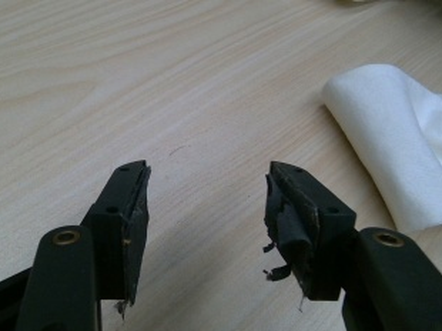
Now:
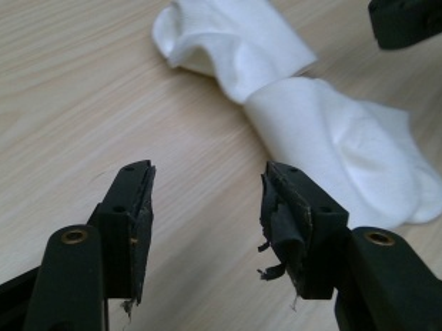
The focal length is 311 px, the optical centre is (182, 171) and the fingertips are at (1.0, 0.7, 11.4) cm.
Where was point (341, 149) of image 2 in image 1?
[428, 137]
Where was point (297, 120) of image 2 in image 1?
[384, 106]
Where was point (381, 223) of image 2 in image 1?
out of view
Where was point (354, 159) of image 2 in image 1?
[440, 150]
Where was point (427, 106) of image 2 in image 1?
out of view
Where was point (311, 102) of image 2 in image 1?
[399, 89]
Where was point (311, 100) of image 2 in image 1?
[399, 87]
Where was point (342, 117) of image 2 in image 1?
[425, 109]
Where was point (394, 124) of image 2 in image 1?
out of view
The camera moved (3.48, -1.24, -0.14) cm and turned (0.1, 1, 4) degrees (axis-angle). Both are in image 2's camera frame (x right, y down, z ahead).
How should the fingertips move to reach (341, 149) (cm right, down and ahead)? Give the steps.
In image 1: (428, 137)
Lens distortion: small
With the camera's turn undone = (428, 137) rotated by (-0.1, -1, -4) degrees = (416, 121)
Disparity in x = 416 - 341 = 75 px
Pixels from centre = 416 - 182 = 234 px
Depth = (focal length * move right - pixels from centre * move ahead) / disparity = (311 * 3.48 - 234 * (-0.14)) / 75 = (1082.28 - (-32.76)) / 75 = 1115.04 / 75 = 14.9 cm
Right of the camera = (x - centre x) * depth / focal length = (341 - 182) * 14.9 / 311 = 7.6 cm
Down from the camera = (y - centre y) * depth / focal length = (149 - 171) * 14.9 / 311 = -1.1 cm
Offset = (right, down, depth) - fingertips = (7.6, -1.1, 14.9) - (1.0, 0.7, 11.4) = (6.6, -1.8, 3.5) cm
Is that point where the fingertips would close? no
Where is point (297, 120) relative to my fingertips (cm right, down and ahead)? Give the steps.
In image 1: (384, 106)
Lens distortion: small
With the camera's turn undone = (384, 106) rotated by (-0.1, -1, -4) degrees = (371, 94)
Disparity in x = 371 - 297 = 74 px
Pixels from centre = 371 - 182 = 189 px
Depth = (focal length * move right - pixels from centre * move ahead) / disparity = (311 * 3.48 - 189 * (-0.14)) / 74 = (1082.28 - (-26.46)) / 74 = 1108.74 / 74 = 15.0 cm
Right of the camera = (x - centre x) * depth / focal length = (297 - 182) * 15.0 / 311 = 5.5 cm
Down from the camera = (y - centre y) * depth / focal length = (120 - 171) * 15.0 / 311 = -2.5 cm
Offset = (right, down, depth) - fingertips = (5.5, -2.5, 15.0) - (1.0, 0.7, 11.4) = (4.5, -3.2, 3.6) cm
Is that point where the fingertips would close? no
